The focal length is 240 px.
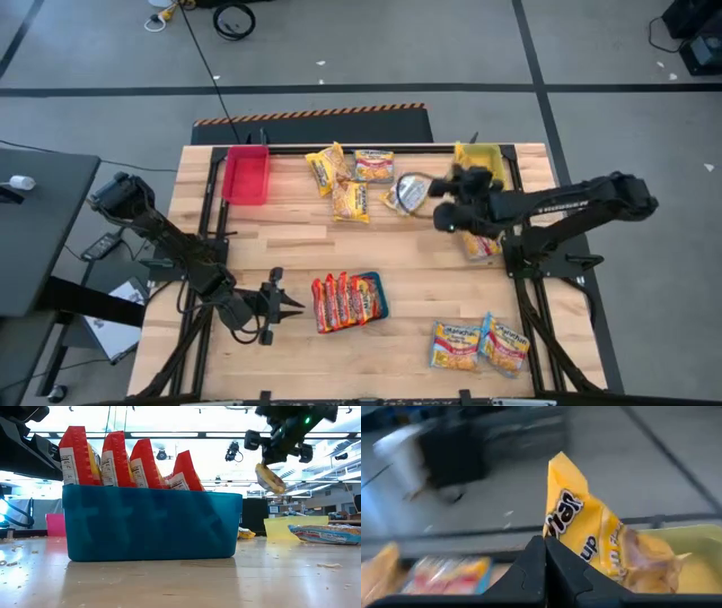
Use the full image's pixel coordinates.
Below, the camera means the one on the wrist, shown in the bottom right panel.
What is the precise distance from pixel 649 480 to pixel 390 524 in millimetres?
2354

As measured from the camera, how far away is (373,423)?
433.8 cm

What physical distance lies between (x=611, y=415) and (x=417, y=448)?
2649 millimetres

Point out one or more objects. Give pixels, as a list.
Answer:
- wrapper (563,541)

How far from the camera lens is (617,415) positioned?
340.8 centimetres

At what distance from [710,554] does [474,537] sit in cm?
164.6

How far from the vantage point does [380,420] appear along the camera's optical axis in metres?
4.307

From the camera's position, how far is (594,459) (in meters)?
2.464

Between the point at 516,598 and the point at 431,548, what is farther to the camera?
the point at 431,548

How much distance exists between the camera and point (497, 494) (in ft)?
7.295

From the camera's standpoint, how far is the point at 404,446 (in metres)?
2.227

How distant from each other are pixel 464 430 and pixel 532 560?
236.5cm

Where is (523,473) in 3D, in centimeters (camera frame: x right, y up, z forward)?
(-19.5, 34.7, 247.1)

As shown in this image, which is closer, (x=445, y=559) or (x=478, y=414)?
(x=445, y=559)

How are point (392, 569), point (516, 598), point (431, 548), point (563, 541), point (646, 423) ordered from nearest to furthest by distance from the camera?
1. point (516, 598)
2. point (563, 541)
3. point (392, 569)
4. point (431, 548)
5. point (646, 423)

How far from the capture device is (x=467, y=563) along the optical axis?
14.82 inches

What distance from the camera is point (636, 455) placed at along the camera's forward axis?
2.408 m

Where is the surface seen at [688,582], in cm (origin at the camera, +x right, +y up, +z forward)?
(19.0, -9.9, 32.3)
